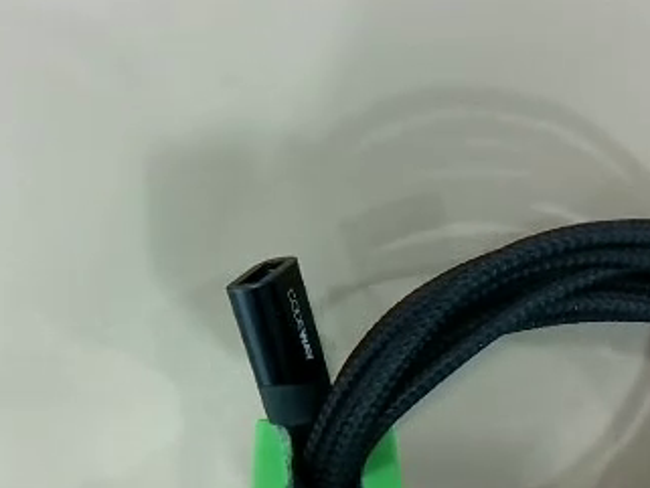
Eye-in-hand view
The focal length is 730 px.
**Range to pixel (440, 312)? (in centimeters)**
around 12.4 centimeters

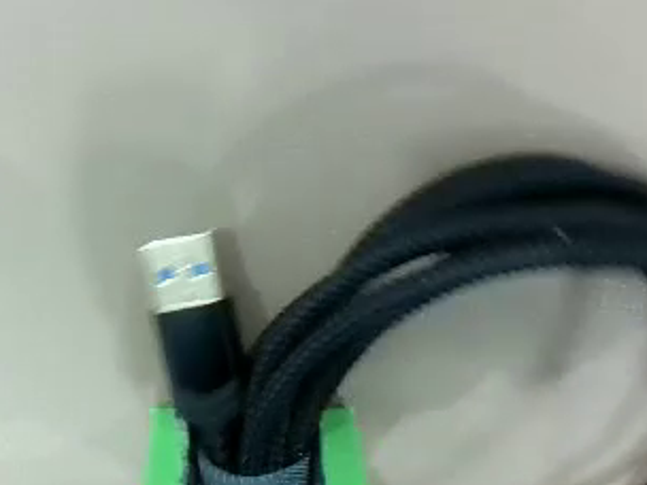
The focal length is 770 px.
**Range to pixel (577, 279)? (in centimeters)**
around 15.1 centimeters

